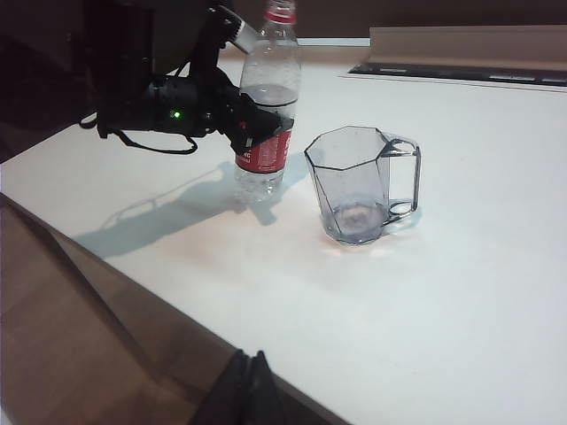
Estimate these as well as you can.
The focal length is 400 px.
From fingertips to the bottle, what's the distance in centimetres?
36.6cm
